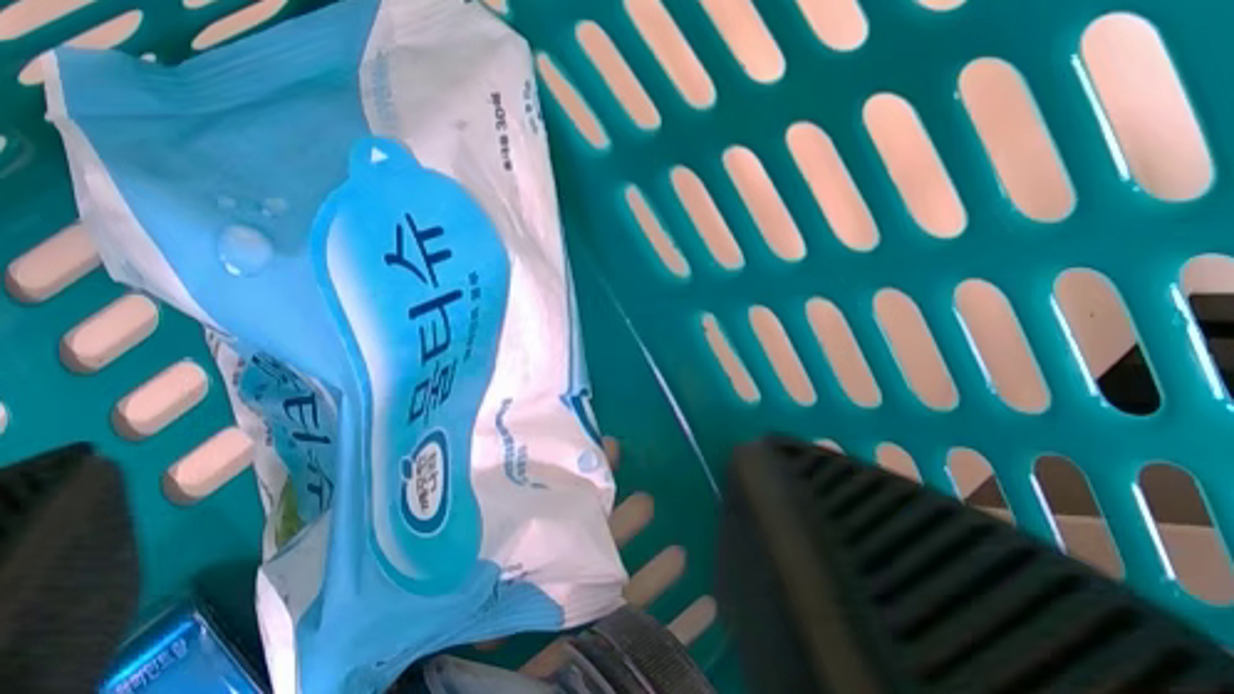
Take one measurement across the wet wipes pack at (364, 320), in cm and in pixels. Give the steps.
True size ≈ 12.7 cm
Edge pixels: (271, 25), (466, 642)
Size in the image = √((466 − 271)² + (642 − 25)²) = 647 px
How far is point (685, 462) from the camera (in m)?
0.252
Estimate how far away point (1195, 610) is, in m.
0.159
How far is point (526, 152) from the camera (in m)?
0.183
